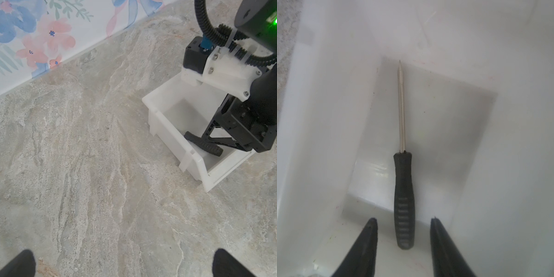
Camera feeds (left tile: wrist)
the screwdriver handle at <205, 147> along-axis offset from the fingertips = 9.8 inches
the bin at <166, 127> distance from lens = 12.1 inches
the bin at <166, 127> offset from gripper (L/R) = 2.7 inches to the right
